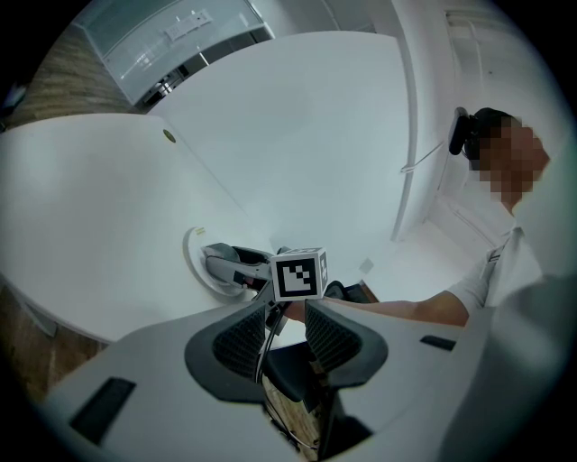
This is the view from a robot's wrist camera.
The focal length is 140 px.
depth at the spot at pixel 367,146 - 72.4 centimetres
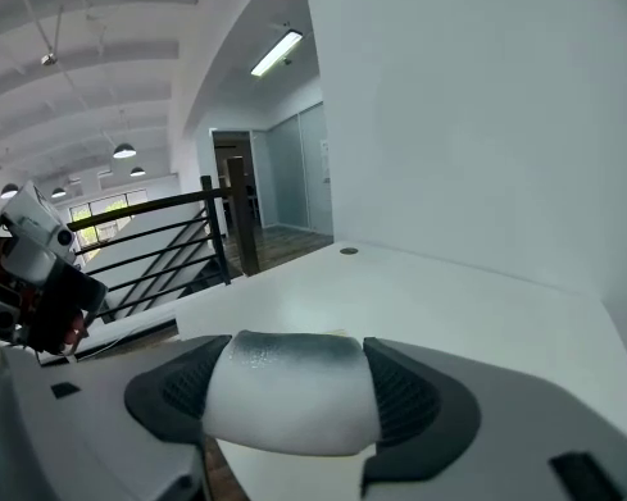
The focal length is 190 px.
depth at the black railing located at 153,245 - 171.9 centimetres
